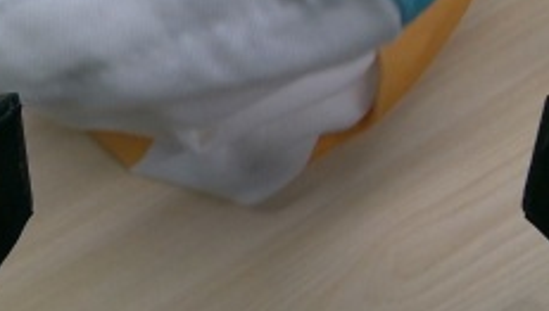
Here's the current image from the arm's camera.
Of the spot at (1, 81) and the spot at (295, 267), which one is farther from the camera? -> the spot at (295, 267)
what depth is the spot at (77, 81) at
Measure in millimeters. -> 117 mm
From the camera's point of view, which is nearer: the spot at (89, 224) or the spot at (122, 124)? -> the spot at (122, 124)
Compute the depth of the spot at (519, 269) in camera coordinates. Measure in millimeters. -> 197 mm
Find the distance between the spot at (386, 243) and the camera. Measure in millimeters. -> 197 mm
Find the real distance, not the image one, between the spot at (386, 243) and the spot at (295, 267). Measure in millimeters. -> 35 mm
